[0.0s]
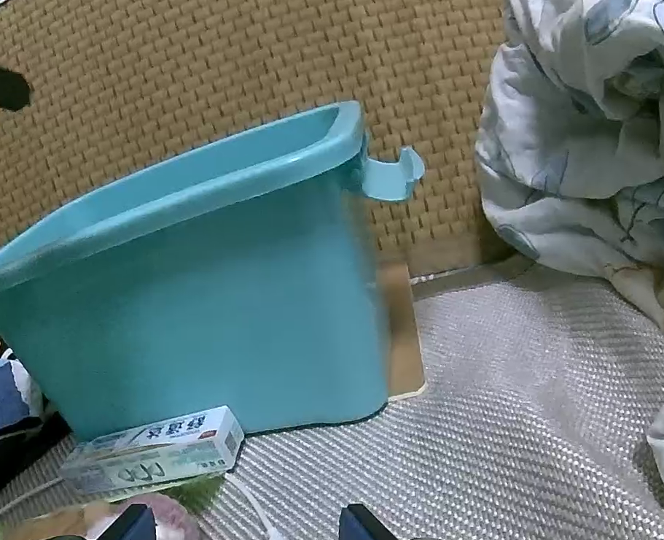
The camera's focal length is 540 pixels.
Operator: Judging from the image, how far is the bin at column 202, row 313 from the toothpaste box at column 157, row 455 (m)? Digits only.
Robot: 0.089
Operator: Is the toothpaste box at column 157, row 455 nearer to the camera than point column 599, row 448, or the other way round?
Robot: point column 599, row 448
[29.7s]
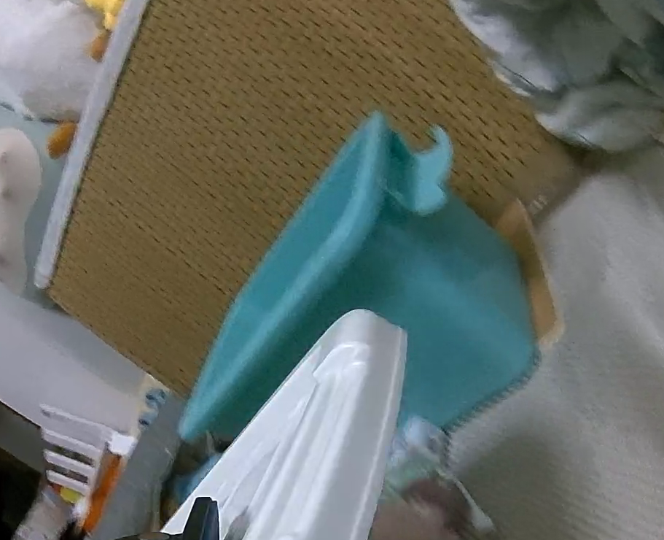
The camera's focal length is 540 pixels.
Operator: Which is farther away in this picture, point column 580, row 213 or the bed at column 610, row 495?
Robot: point column 580, row 213
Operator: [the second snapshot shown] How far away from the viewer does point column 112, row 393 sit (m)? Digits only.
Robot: 0.817
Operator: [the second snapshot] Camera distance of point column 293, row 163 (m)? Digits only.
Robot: 0.545
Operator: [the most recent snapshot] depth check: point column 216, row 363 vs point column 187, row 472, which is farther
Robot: point column 187, row 472
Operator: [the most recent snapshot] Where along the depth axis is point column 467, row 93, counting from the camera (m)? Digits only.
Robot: 0.457
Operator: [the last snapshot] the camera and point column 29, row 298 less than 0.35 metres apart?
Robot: no
